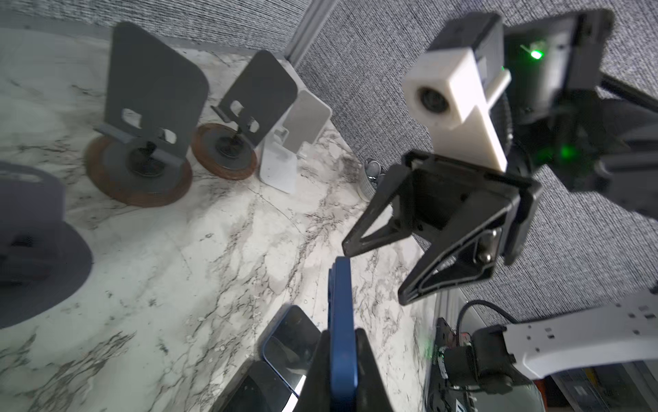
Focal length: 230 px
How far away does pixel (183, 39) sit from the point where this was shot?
Approx. 16.6in
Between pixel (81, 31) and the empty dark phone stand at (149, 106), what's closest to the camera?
The empty dark phone stand at (149, 106)
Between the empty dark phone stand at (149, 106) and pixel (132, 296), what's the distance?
Approx. 6.4in
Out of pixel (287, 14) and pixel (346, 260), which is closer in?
Pixel (346, 260)
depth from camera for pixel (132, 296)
Approx. 8.4in
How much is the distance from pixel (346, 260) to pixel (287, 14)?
Approx. 25.9in
